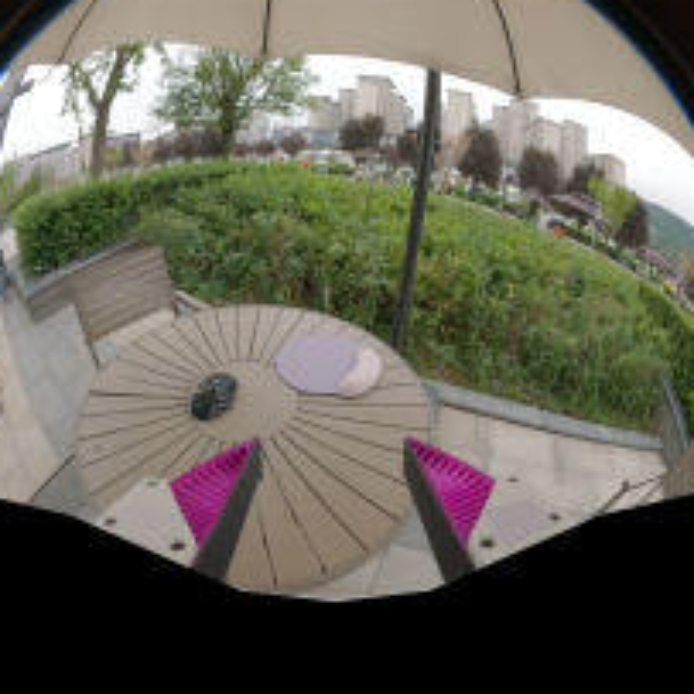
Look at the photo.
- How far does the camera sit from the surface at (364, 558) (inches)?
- It's roughly 14.3 inches from the lens.
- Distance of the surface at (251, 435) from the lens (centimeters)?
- Maybe 52.9 centimeters.
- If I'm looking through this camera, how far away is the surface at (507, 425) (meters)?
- Close to 1.646 meters.
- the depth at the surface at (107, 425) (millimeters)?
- Maybe 454 millimeters.
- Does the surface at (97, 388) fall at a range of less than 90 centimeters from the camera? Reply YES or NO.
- YES
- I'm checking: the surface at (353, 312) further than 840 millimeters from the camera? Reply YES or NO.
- YES
